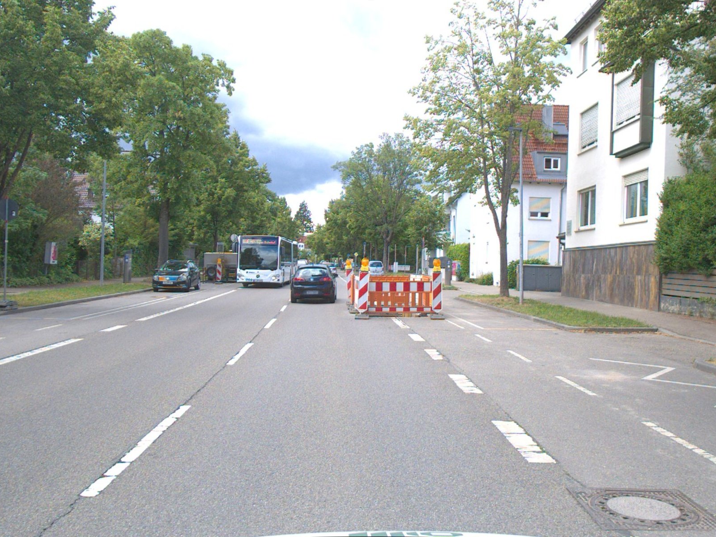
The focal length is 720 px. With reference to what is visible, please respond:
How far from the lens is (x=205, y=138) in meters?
45.0

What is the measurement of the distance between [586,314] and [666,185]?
468 cm

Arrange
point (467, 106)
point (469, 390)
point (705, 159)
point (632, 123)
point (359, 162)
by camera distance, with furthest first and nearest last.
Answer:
point (359, 162)
point (467, 106)
point (632, 123)
point (705, 159)
point (469, 390)

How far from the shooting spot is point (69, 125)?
2381 cm

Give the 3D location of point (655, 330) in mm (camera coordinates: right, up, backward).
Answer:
(7127, -1407, -17232)

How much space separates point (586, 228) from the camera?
29.6m

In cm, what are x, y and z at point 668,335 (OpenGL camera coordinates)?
(706, -146, -1635)

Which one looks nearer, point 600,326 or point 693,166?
point 600,326

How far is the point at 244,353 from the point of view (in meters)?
12.4

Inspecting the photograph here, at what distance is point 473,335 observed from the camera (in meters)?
15.8

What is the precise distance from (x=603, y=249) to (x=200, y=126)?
25.0m

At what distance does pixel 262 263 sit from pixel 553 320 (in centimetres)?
2566

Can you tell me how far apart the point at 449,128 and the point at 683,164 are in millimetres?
8319

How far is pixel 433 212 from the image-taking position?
50.1 meters

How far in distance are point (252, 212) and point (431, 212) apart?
19.4 m

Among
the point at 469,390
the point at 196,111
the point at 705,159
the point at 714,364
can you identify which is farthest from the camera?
the point at 196,111

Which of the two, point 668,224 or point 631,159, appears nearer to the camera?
point 668,224

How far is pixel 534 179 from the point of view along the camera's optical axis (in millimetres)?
46443

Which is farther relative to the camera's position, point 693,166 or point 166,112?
point 166,112

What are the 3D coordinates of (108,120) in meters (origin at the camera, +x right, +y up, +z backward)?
(-6.78, 3.85, -19.71)

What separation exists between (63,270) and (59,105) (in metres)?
19.3

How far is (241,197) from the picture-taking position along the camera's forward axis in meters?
60.3

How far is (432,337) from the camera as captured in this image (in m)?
15.4
